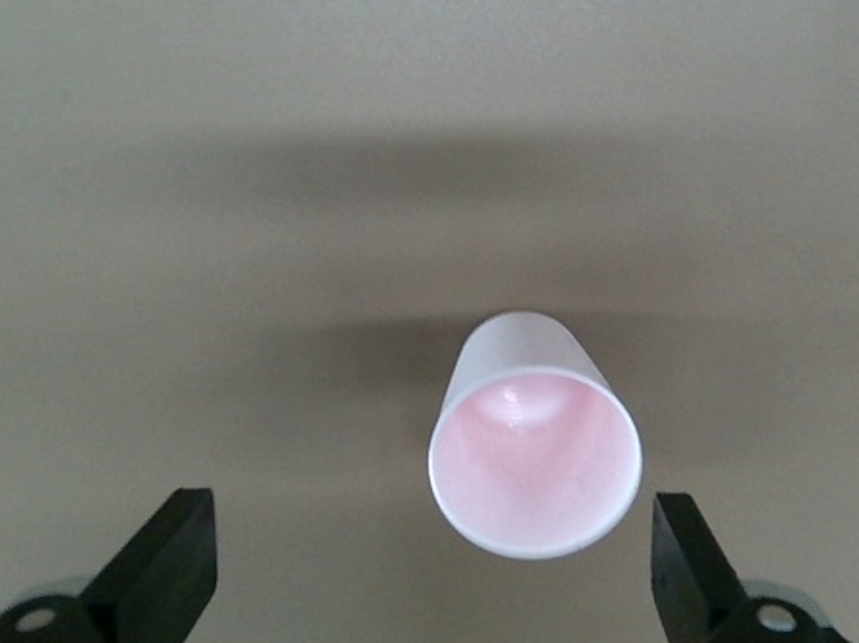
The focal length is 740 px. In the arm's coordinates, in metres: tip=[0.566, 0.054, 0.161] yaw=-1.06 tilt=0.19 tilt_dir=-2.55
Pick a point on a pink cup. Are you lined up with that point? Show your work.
Pink cup: at (548, 425)
Where the gripper would land: (453, 266)
Error right in the picture ≈ 0.040 m
Error up in the picture ≈ -0.072 m
Picture right, in the arm's axes = (cos(yaw), sin(yaw)) = (cos(-1.06), sin(-1.06)) = (0.489, -0.872)
Picture up, in the arm's axes = (-sin(yaw), cos(yaw)) = (0.872, 0.489)
Move = error right * picture right + error up * picture up = 0.040 * (0.489, -0.872) + (-0.072) * (0.872, 0.489) = (-0.043, -0.070) m
New position = tip + move = (0.566, 0.054) + (-0.043, -0.070) = (0.523, -0.016) m
Length of the move = sqrt((-0.043)^2 + (-0.070)^2) = 0.082 m
Lined up (within 0.02 m)? 0.082 >= 0.02, so no
